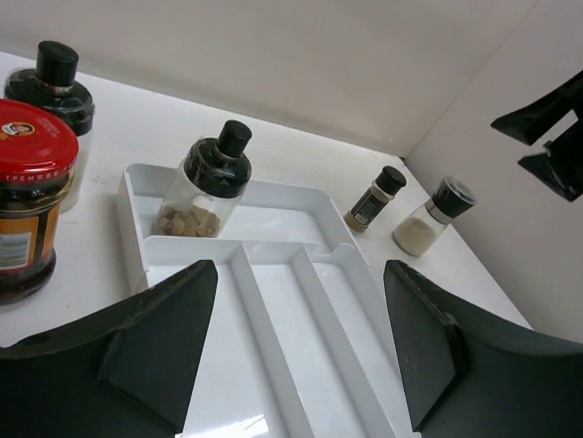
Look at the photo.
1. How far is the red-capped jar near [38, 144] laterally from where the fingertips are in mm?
151 left
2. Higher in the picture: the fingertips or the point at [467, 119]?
The point at [467, 119]
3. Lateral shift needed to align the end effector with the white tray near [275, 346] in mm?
27 left
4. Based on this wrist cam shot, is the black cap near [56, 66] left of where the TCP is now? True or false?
True
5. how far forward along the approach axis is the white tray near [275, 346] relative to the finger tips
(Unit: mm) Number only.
53
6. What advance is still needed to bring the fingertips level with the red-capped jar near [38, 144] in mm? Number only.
93
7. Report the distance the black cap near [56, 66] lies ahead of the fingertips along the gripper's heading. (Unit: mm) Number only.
178
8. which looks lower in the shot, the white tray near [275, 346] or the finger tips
The white tray near [275, 346]
